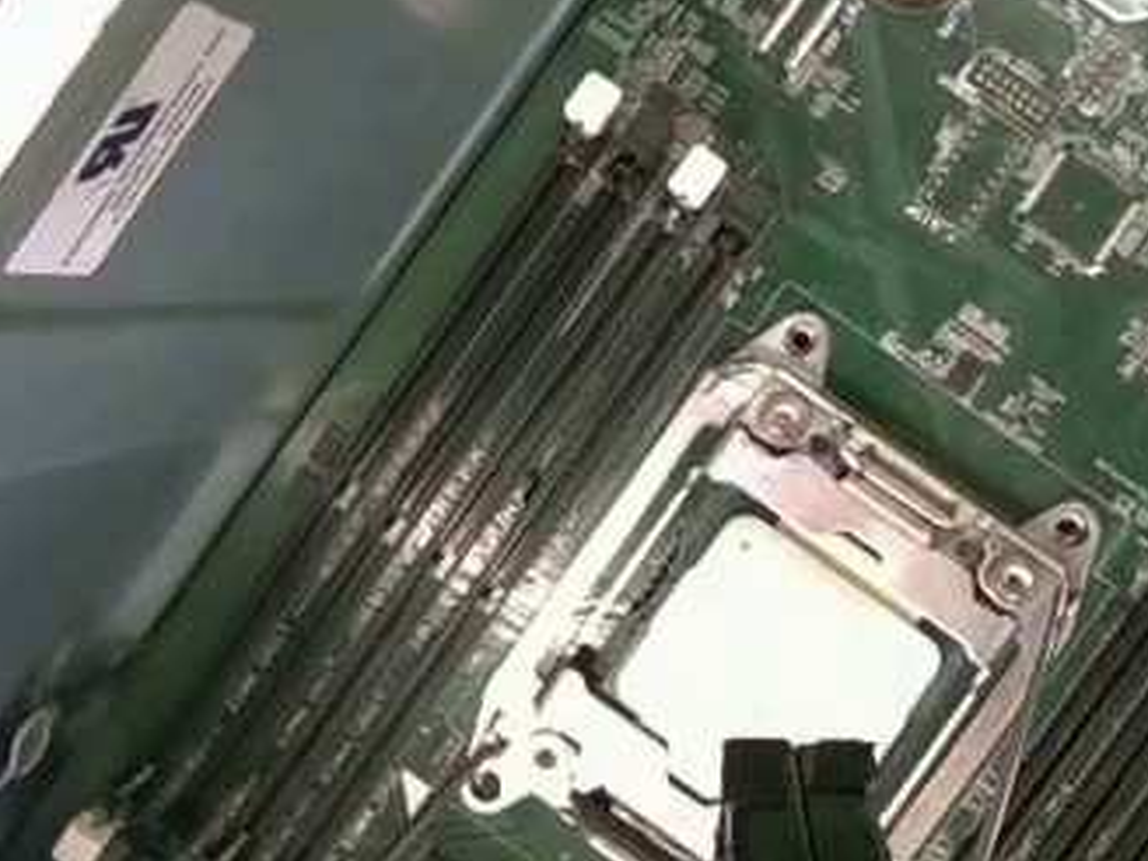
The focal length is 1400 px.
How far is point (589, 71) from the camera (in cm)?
23.9
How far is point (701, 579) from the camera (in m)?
0.229
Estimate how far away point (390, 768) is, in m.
0.238
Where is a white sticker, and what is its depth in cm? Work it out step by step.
Position in the image: (138, 138)
Opposite edges: (44, 275), (221, 15)
Span in pixels = sqrt((221 - 44)^2 + (275 - 15)^2) = 315 px
True span: about 3.0 cm
Depth = focal length * true span / span in pixels = 1400 * 3.0 / 315 = 13.3 cm
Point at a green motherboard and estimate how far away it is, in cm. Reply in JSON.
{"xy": [1132, 253], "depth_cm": 23.5}
